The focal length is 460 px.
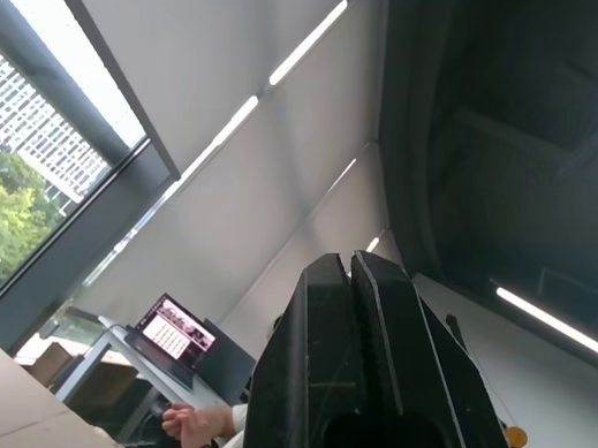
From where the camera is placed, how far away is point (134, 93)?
1400 millimetres

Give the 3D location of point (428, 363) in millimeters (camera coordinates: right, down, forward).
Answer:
(18, 19, 62)

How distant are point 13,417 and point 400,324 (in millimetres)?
633

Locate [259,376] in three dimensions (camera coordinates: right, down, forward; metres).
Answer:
(-0.006, 0.022, 0.066)

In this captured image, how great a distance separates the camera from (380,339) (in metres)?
0.066

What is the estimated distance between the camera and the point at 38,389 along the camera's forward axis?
66.0 centimetres

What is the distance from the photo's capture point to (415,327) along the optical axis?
0.067 m

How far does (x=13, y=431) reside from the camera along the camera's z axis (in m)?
0.509

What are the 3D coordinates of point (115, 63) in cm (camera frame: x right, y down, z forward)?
(-51.5, -45.1, 129.5)

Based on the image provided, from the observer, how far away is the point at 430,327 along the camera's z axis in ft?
0.230

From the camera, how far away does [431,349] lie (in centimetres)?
6.4

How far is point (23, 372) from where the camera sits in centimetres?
67.6

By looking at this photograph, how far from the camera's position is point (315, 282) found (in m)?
0.078
